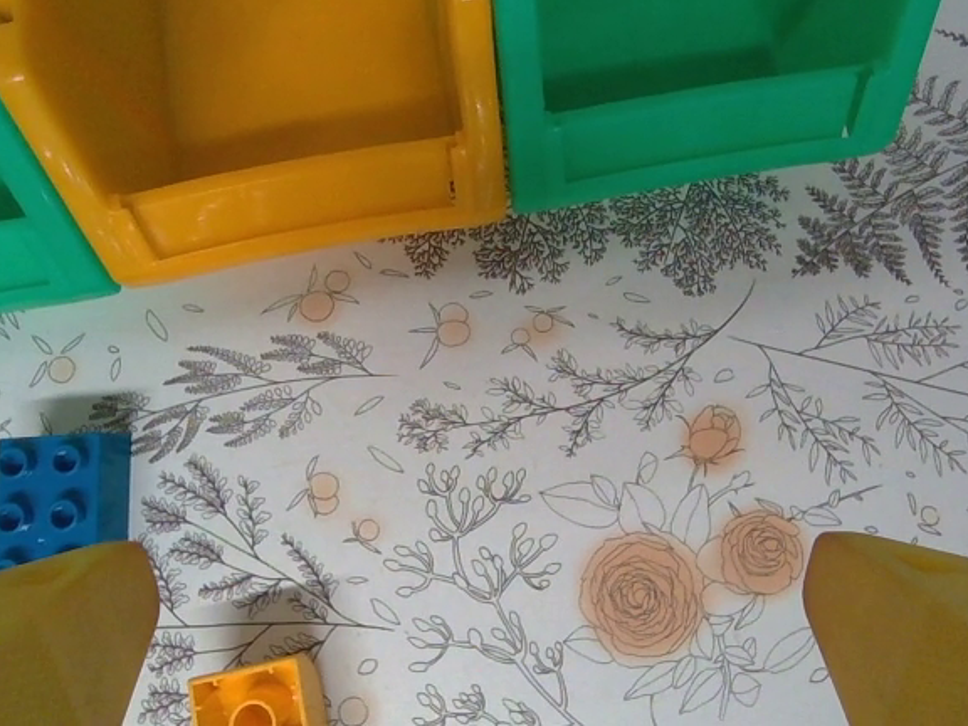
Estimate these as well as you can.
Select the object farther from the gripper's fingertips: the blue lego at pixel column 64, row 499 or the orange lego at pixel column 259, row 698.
blue lego
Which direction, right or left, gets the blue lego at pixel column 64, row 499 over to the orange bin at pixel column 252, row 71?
right
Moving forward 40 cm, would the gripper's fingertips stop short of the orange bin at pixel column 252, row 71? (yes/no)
No
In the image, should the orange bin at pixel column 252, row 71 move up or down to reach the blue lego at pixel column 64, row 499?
down
